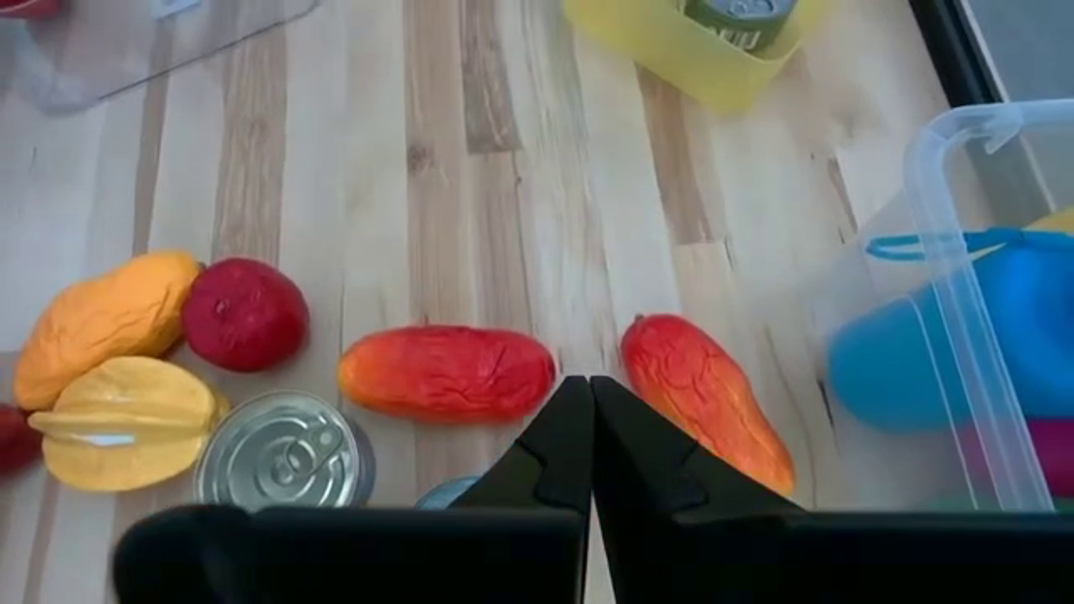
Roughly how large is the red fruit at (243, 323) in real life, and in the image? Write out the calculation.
Real size ≈ 6.2 cm
Edge pixels: (225, 367), (269, 265)
Size in the image = √((269 − 225)² + (367 − 265)²) = 111 px
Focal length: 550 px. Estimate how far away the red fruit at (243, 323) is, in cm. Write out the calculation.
Distance = focal length × real size ÷ size in the image = 550 × 6.2 ÷ 111 = 30.7 cm
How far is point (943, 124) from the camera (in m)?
0.225
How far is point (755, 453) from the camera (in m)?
0.278
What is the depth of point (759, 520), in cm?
4.0
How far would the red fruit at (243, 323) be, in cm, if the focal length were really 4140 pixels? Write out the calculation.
Distance = focal length × real size ÷ size in the image = 4140 × 6.2 ÷ 111 = 231.2 cm
